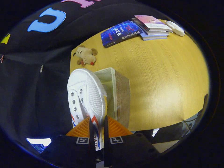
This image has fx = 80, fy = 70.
Which is farther away in this picture, the white sneaker at (85, 93) or the point at (126, 45)?
Answer: point at (126, 45)
Identify whichever of the storage box at (117, 91) and the small plush toy at (86, 56) lies farther from the camera.
Answer: small plush toy
How far is the point at (83, 71) from me, looking through this camera in m? A rough figure will do.
Answer: 0.14
Is the distance from the camera to the blue book at (120, 33) greater than the distance to the wooden table at (158, 81)?
Answer: yes
Report the depth value at the point at (121, 46). [m] A rough figure will do.
Answer: 0.40
the point at (158, 64) further than 0.5m from cam
Answer: no
How far away from the viewer does the point at (51, 62) sit in m? A rough figure will do.
Answer: 0.73
The point at (66, 65) is how far from the camera in m? A rough figure will do.
Answer: 0.90
